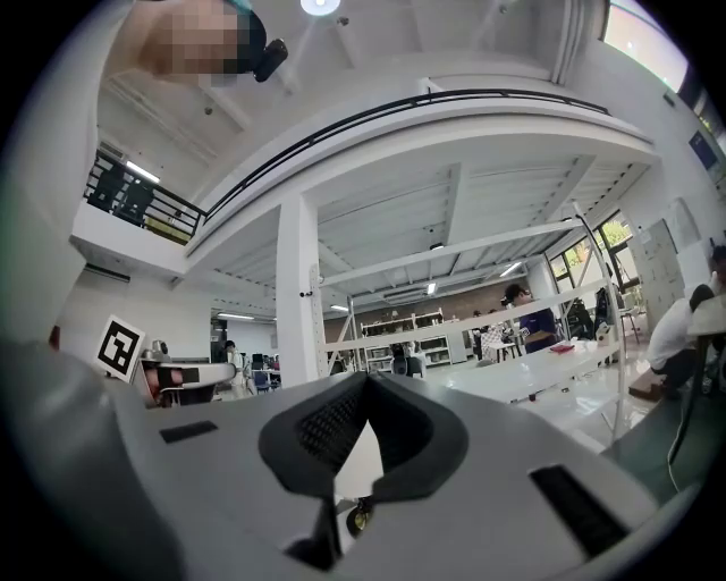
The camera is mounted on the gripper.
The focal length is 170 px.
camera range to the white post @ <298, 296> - 1.0m
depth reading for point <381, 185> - 1.6m
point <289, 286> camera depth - 1.1m
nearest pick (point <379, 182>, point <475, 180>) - point <379, 182>
